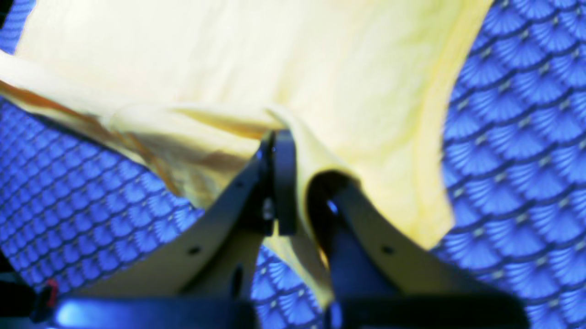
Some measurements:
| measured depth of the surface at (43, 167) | 34.0cm. |
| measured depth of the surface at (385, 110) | 19.9cm. |
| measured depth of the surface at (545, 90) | 16.9cm. |
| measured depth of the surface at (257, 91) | 23.8cm. |
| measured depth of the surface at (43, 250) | 32.1cm. |
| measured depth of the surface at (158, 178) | 27.5cm. |
